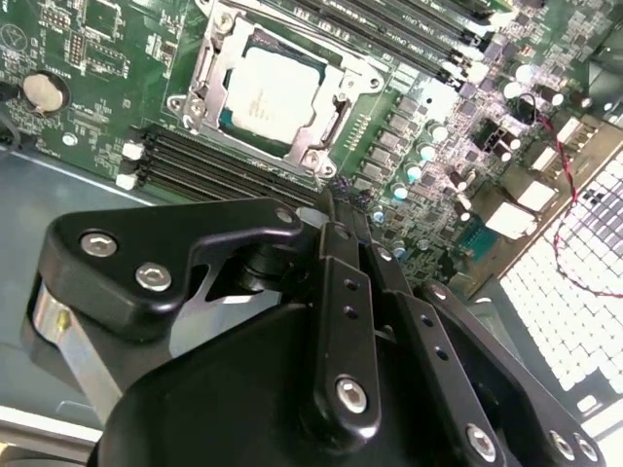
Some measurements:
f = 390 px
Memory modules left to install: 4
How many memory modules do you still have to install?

I still have 4 memory modules to install.

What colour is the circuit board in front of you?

The circuit board is green.

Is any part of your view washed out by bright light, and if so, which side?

Yes, the right side

Is the surface at [489, 398] at less than 0.039 m from the camera? Answer yes or no.

No.

Give me the depth of the cpu @ [275, 91].

0.201 m.

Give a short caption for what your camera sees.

Black robotic hand over a computer motherboard

